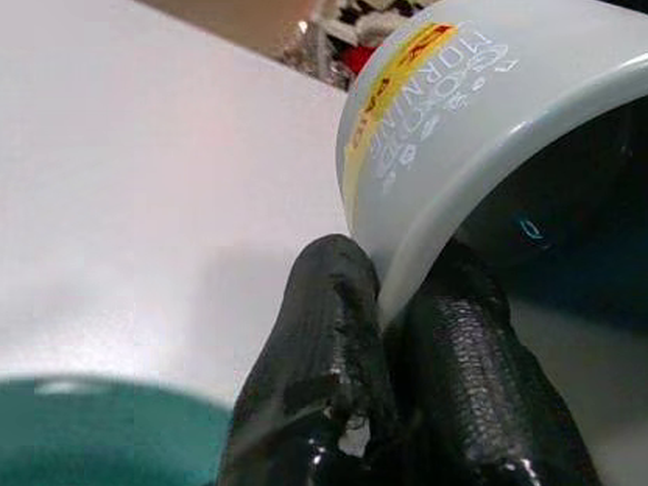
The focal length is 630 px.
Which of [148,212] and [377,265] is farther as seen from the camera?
[148,212]

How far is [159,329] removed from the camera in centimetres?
27.9

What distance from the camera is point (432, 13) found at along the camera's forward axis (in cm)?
12.7

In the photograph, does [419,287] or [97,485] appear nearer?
[419,287]

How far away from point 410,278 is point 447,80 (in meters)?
0.038

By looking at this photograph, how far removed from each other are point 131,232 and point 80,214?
0.027 m

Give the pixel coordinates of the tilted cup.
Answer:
[569, 159]

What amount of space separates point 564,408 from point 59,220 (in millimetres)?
293

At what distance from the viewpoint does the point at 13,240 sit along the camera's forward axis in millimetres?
291

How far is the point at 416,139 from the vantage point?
9.4 cm

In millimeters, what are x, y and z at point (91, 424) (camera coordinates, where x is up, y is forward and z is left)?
(-56, 197, 71)

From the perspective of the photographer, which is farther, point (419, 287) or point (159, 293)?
point (159, 293)

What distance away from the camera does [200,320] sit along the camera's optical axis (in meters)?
0.292

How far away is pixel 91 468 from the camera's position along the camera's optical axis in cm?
19.4

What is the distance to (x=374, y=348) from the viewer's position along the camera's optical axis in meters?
0.064

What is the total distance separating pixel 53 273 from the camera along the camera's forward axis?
28.3 centimetres

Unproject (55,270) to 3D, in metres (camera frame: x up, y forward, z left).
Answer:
(-0.012, 0.285, 0.120)

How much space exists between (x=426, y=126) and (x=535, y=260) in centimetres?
7.3
